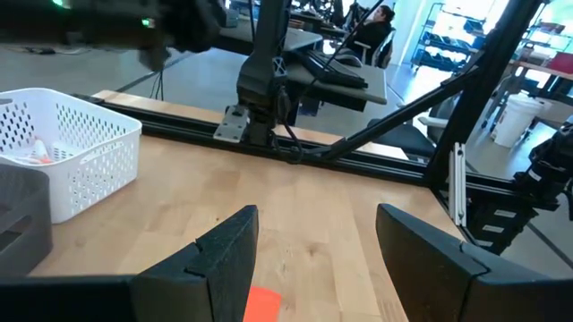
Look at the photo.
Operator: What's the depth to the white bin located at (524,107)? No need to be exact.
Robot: 3.4 meters
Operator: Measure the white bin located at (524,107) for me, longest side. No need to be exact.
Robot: 0.6 meters
